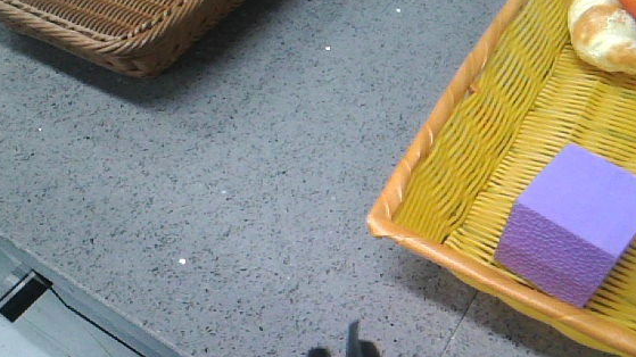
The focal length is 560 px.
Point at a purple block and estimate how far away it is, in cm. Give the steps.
Location: (576, 219)
Endpoints: (528, 188), (620, 254)
Size in the image = sqrt((620 - 528)^2 + (254 - 188)^2) = 113 px
Real size: about 5.8 cm
Distance = focal length * real size / size in the image = 560 * 5.8 / 113 = 28.7 cm
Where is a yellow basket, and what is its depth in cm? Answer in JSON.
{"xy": [522, 98], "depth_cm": 42.8}
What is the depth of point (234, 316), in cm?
35.1
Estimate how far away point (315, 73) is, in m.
0.480
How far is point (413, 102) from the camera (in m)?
0.457
